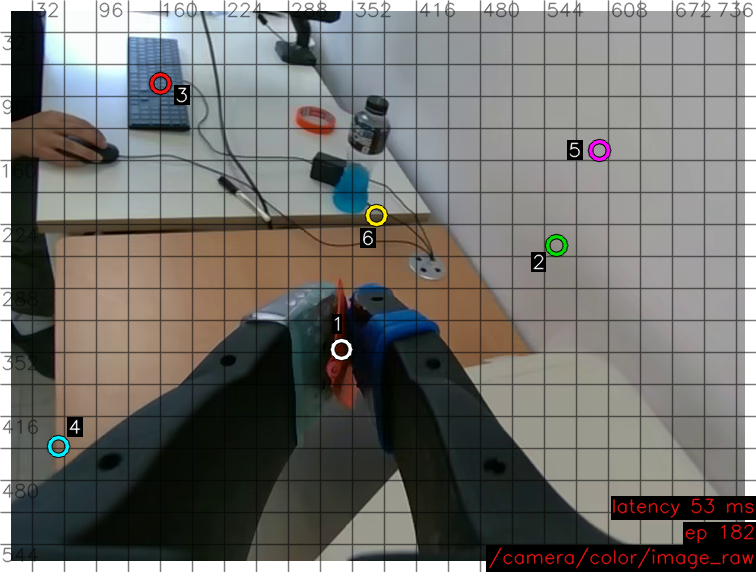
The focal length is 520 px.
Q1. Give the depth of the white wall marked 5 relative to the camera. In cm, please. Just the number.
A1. 72.0

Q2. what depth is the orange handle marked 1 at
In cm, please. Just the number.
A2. 12.5

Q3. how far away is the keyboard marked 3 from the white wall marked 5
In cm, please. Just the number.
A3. 90.5

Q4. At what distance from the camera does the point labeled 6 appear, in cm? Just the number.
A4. 101.1

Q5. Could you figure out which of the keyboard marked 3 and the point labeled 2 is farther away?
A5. keyboard marked 3

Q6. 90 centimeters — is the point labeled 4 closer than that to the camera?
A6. yes

